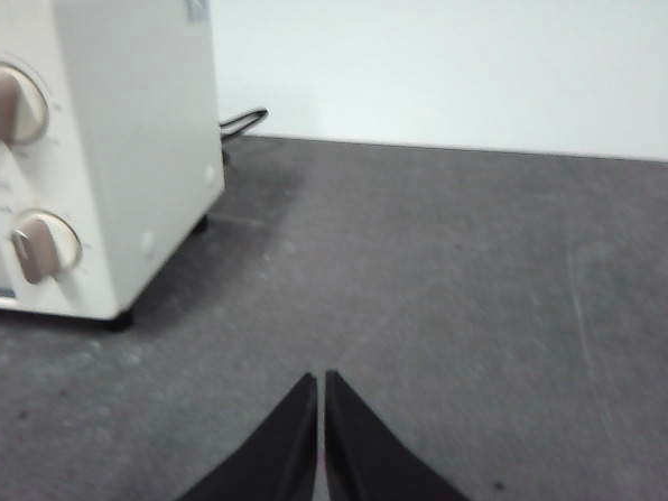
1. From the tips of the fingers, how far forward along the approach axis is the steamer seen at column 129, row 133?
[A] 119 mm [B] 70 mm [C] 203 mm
C
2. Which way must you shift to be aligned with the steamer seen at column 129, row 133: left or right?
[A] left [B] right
A
